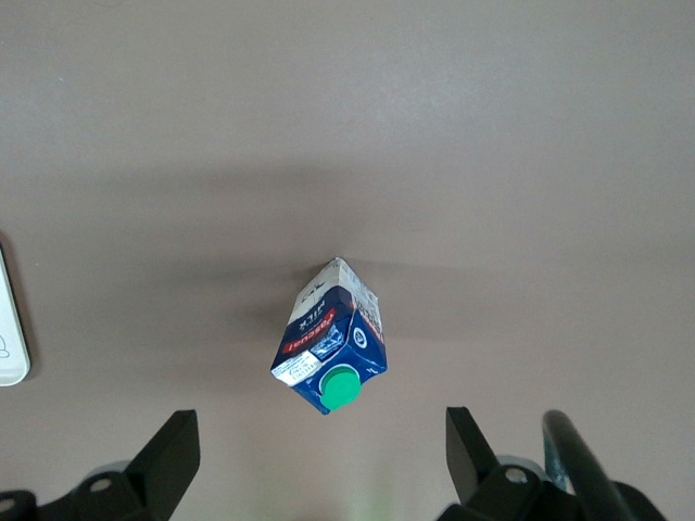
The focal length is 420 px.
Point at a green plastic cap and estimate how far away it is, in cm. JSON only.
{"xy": [340, 388], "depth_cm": 34.2}
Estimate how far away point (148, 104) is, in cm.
46.5
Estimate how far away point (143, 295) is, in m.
0.533
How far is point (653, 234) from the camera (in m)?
0.513
